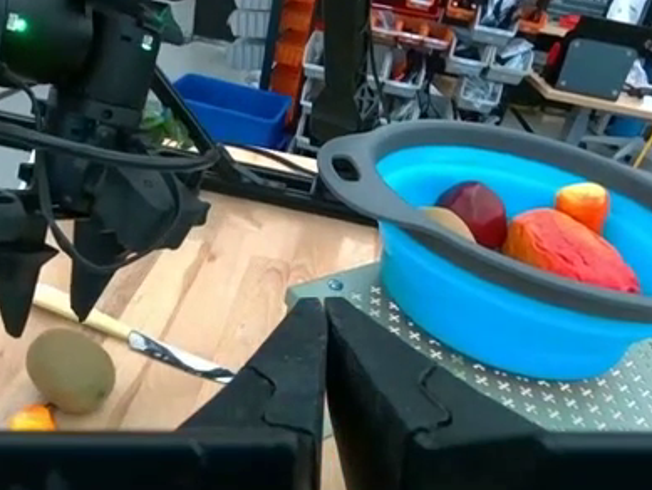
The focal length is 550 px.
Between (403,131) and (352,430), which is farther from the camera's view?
(403,131)

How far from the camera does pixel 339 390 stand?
0.293ft

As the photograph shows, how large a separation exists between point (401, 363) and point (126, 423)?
14.50 inches

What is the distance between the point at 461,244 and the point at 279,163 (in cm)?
62.1

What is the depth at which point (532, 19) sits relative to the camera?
2116 mm

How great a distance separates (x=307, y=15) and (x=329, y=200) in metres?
2.022

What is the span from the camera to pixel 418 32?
2149 mm

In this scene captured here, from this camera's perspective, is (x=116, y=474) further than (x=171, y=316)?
No

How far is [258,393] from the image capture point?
0.218ft

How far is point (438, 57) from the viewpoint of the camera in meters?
2.164

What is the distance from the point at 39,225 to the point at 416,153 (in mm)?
237

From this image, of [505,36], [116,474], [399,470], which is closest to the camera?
[116,474]

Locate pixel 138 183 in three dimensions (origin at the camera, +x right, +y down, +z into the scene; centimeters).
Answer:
(-10.4, -3.4, 29.2)

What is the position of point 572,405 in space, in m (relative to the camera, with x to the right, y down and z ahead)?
(0.119, 0.078, 0.281)

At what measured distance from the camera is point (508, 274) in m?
0.229

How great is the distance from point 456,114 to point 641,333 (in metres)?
2.104

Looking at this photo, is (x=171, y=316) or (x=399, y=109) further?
(x=399, y=109)

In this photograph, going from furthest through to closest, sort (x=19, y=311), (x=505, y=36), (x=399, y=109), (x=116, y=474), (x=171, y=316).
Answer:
1. (x=399, y=109)
2. (x=505, y=36)
3. (x=171, y=316)
4. (x=19, y=311)
5. (x=116, y=474)

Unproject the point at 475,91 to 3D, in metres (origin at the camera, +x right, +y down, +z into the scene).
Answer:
(0.575, -0.599, 2.173)

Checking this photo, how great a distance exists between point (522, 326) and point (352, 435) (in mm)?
187

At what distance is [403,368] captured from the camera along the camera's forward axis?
7.5 cm

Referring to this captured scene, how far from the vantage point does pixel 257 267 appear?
1.953ft

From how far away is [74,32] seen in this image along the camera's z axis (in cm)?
25.9
